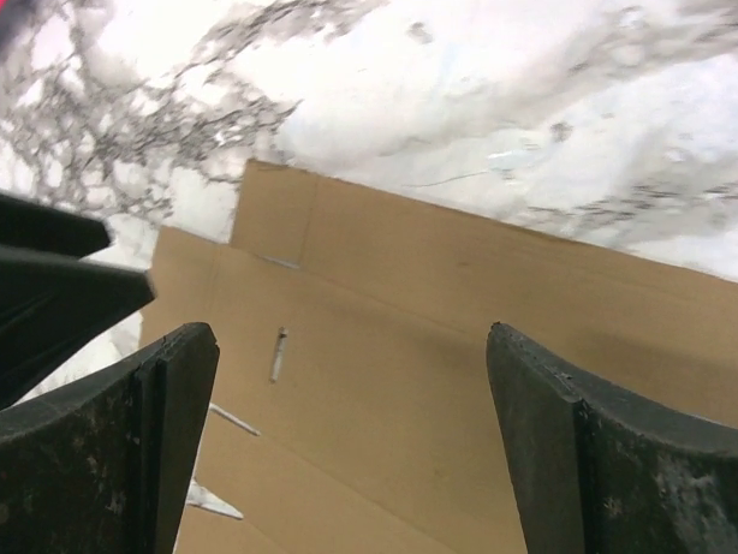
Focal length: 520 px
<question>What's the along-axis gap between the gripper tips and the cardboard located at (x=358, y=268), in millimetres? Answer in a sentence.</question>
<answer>The forward offset of the cardboard located at (x=358, y=268) from the gripper's fingertips along the gripper's pointing direction is 78mm.</answer>
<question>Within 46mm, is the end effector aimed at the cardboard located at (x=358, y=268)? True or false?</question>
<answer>false</answer>
